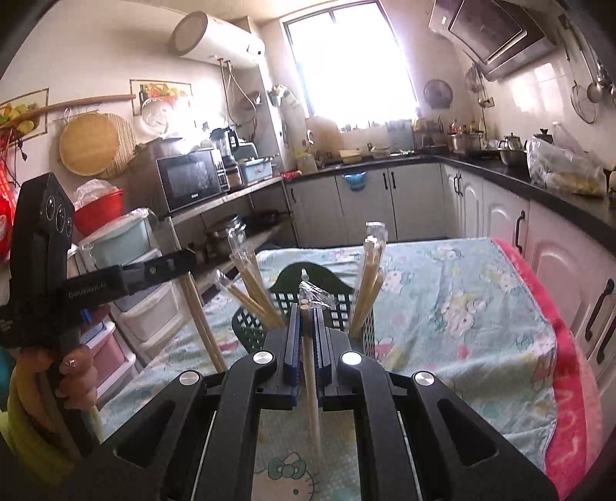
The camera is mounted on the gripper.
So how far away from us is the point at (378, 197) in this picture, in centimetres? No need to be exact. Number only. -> 170
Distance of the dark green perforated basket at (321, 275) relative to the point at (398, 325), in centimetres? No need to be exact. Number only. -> 18
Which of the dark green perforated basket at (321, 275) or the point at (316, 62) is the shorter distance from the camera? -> dark green perforated basket at (321, 275)
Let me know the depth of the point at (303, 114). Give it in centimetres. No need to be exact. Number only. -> 211
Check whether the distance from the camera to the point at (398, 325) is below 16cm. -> No
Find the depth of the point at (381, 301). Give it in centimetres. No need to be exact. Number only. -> 44
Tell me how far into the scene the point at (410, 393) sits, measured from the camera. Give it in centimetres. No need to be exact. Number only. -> 6
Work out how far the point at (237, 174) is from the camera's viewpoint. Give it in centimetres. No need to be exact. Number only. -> 137
